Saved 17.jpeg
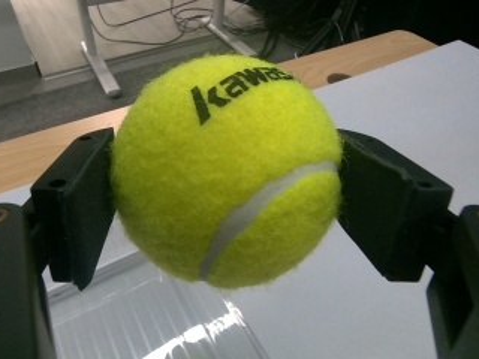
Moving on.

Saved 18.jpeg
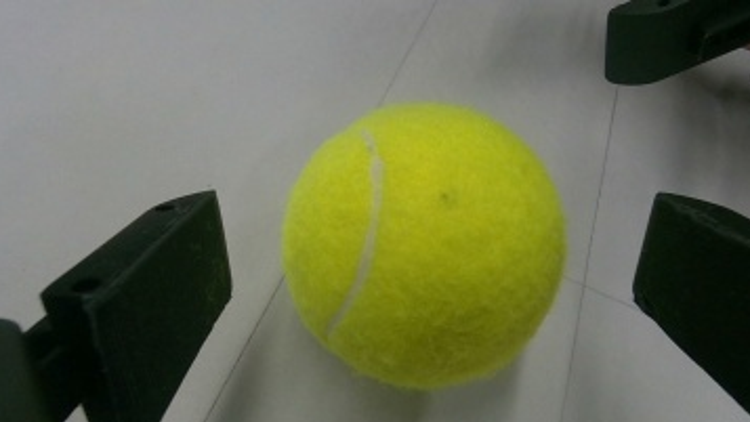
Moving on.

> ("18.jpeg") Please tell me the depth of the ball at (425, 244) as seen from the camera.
~0.079 m.
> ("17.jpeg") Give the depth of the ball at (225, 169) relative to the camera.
~0.062 m.
